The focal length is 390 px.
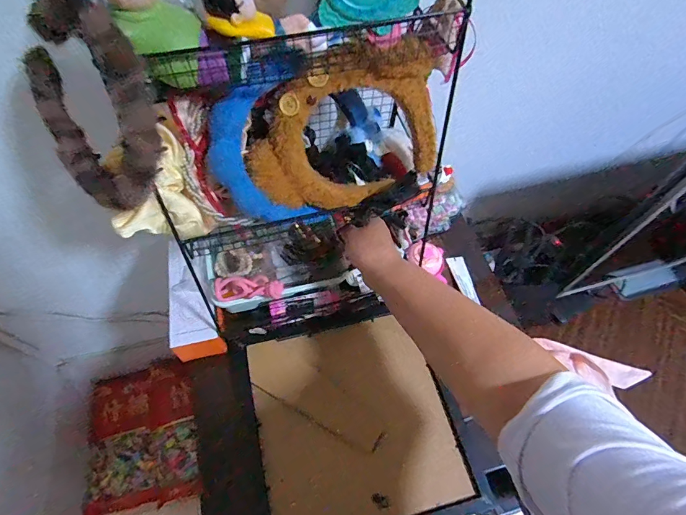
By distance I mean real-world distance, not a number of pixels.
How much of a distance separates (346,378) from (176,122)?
380mm

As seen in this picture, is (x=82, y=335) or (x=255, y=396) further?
(x=82, y=335)

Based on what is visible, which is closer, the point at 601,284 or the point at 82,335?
the point at 601,284

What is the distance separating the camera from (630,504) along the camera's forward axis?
0.747 ft

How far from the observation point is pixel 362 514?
18.53 inches

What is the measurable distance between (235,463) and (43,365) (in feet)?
2.45

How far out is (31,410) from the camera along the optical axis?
2.947 feet

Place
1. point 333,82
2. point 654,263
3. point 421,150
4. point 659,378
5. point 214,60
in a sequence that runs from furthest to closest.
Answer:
point 654,263, point 659,378, point 421,150, point 333,82, point 214,60

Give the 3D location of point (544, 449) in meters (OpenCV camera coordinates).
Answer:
(0.140, 0.134, 0.279)

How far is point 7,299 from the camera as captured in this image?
0.78m

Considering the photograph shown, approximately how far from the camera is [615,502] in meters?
0.23

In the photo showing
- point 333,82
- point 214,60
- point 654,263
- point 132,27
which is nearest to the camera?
point 132,27

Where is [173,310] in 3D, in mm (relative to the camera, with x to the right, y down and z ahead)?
(-229, 71, 524)

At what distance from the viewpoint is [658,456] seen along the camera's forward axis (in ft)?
0.80

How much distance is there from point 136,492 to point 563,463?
3.420 ft

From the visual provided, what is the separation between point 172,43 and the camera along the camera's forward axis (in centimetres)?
27.8

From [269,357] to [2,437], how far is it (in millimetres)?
744

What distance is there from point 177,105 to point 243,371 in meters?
0.34

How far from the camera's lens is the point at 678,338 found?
86.6 centimetres

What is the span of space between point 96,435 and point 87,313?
0.40m

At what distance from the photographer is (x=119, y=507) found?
3.286 feet

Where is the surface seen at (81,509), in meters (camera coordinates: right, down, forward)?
(-0.639, 0.612, 0.940)

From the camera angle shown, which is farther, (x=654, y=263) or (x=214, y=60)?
(x=654, y=263)
